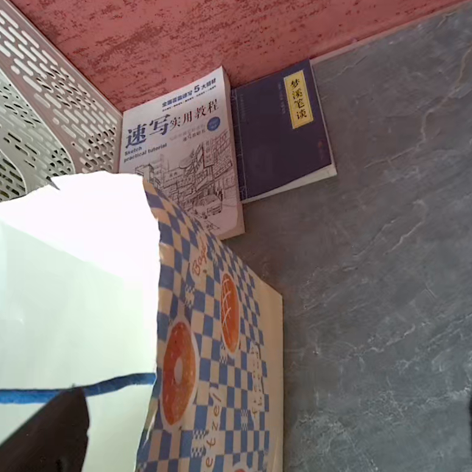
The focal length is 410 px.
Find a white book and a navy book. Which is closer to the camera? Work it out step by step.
White book: pixel (179, 130), depth ≈ 61.8 cm
Navy book: pixel (281, 130), depth ≈ 56.0 cm
Depths: 56.0 < 61.8
Closer to the camera: navy book
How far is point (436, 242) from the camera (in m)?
0.437
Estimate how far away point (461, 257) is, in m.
0.422
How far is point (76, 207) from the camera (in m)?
0.280
